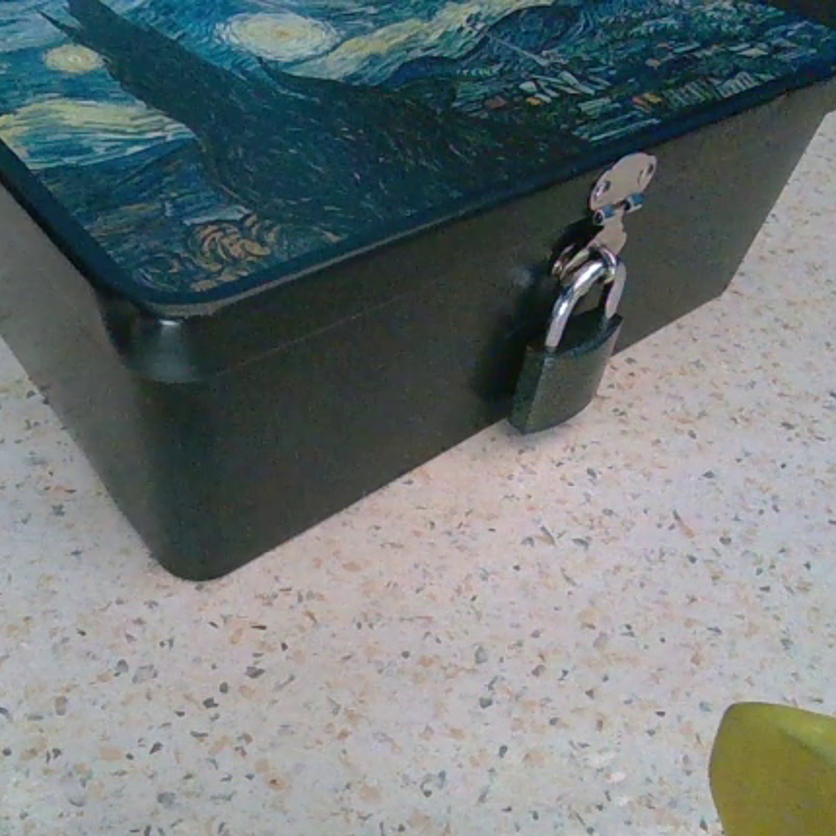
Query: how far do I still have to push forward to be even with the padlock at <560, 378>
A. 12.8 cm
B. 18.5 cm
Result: A
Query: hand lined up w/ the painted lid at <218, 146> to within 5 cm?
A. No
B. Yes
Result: A
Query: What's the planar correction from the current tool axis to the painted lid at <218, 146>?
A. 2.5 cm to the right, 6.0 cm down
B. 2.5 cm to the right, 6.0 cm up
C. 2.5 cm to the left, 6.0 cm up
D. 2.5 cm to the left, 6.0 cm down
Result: C
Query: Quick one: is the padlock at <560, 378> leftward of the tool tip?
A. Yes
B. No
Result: B
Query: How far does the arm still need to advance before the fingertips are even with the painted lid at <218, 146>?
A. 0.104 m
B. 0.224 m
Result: A
